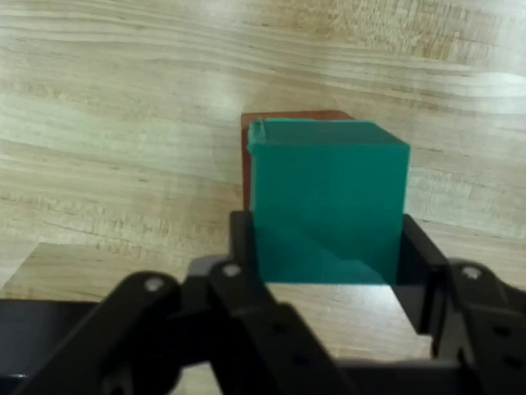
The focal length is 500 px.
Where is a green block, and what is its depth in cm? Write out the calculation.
Position in the image: (329, 164)
Endpoints: (251, 199), (403, 203)
Span in the image = √((403 - 251)² + (203 - 199)²) = 152 px
Physical span ≈ 4.5 cm
Distance = focal length · physical span / span in the image = 500 · 4.5 / 152 = 14.8 cm
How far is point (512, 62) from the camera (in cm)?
23.6
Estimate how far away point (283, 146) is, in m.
0.146
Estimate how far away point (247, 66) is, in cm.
24.2
